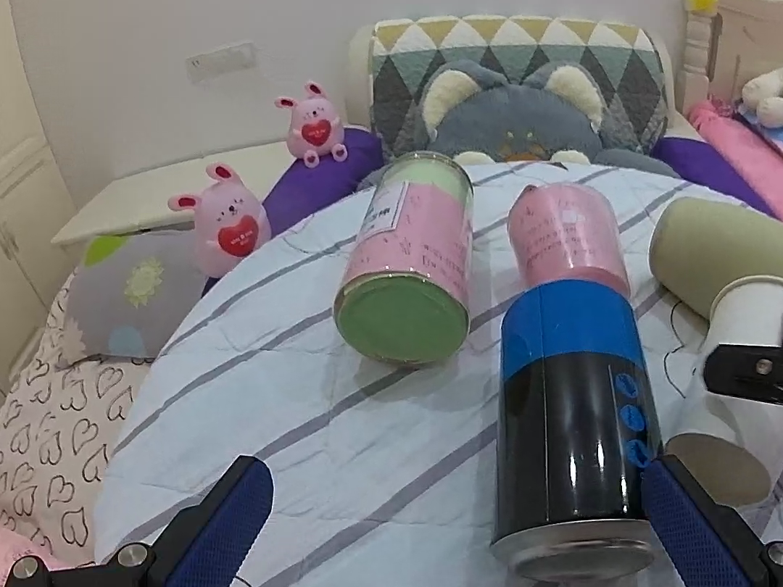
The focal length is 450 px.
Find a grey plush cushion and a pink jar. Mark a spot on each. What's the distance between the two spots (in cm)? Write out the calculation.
Grey plush cushion: at (523, 115), depth ≈ 77.1 cm
Pink jar: at (570, 238), depth ≈ 22.0 cm
Difference in the image plane ≈ 36.7 cm
Depth difference = 77.1 - 22.0 = 55.1 cm
Straight-line distance = sqrt(difference in the image plane^2 + depth difference^2) = sqrt(36.7^2 + 55.1^2) = 66.2 cm
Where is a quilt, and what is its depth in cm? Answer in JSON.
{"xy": [349, 448], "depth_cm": 19.9}
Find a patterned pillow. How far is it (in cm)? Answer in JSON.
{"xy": [515, 50], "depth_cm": 82.7}
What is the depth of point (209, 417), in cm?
21.2
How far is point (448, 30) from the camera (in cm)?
84.9
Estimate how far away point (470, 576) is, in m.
0.155
